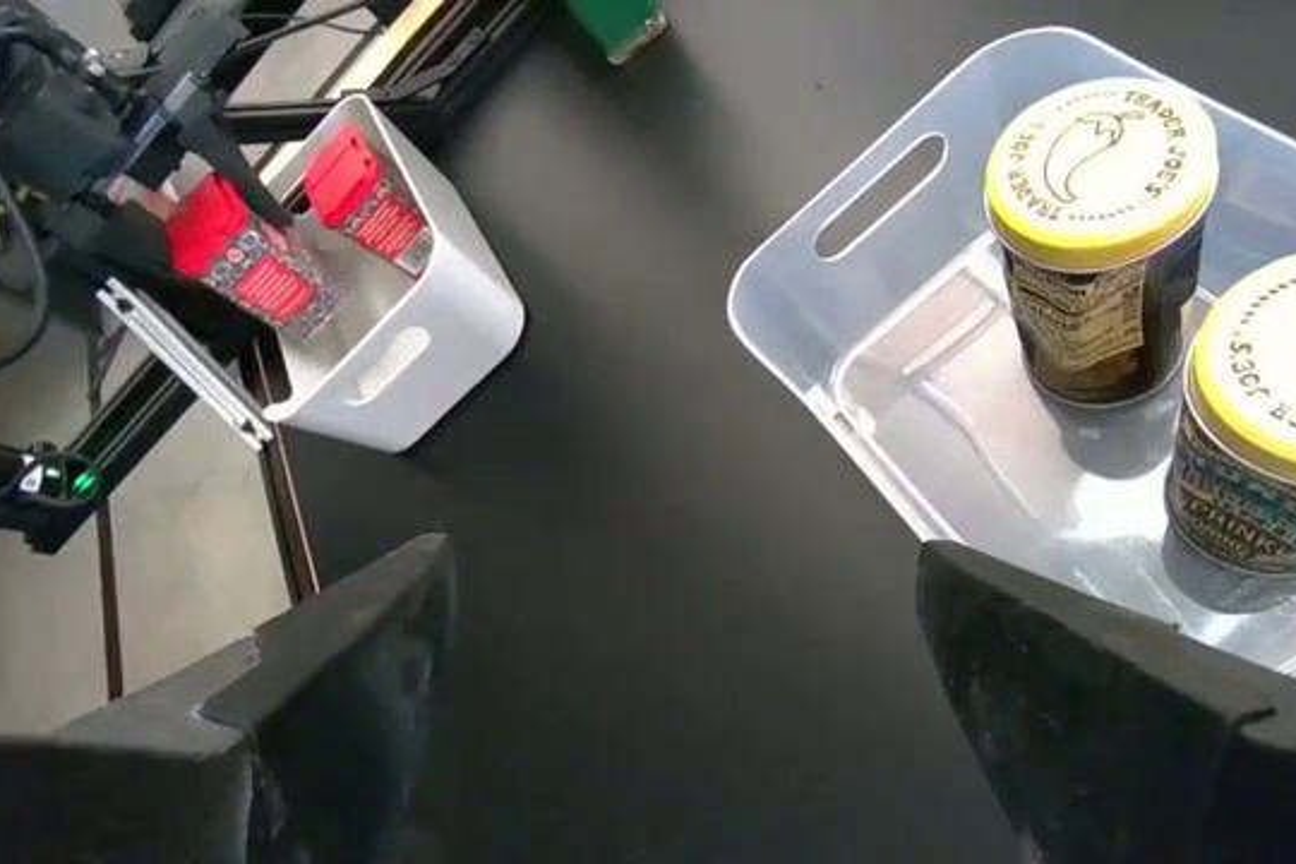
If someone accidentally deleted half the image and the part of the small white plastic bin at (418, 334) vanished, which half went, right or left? Left.
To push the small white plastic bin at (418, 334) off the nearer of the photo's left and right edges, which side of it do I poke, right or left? Right.
